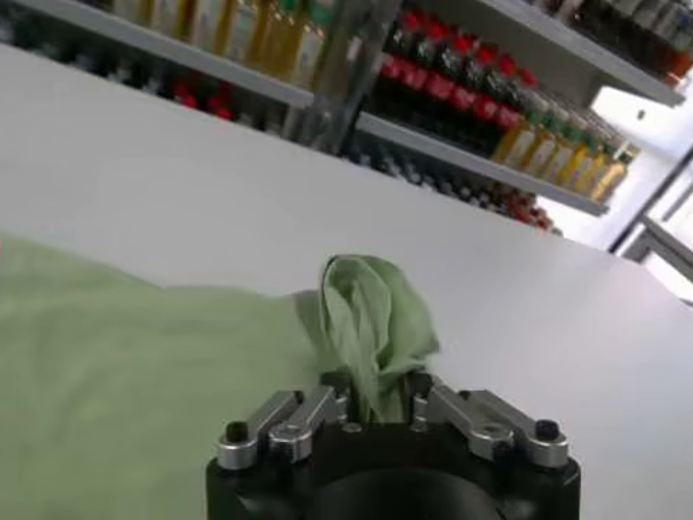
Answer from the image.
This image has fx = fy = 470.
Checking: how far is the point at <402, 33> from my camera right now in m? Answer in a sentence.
The point at <402, 33> appears at a camera distance of 1.040 m.

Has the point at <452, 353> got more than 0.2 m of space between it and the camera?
yes

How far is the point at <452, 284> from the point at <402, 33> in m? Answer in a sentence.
The point at <452, 284> and the point at <402, 33> are 0.786 m apart.

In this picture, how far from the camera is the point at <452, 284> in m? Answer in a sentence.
Seen from the camera, the point at <452, 284> lies at a depth of 0.455 m.

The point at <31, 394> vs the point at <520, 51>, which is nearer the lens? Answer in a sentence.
Of the point at <31, 394> and the point at <520, 51>, the camera is closer to the point at <31, 394>.

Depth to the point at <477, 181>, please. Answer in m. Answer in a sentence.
The distance between the lens and the point at <477, 181> is 1.550 m.

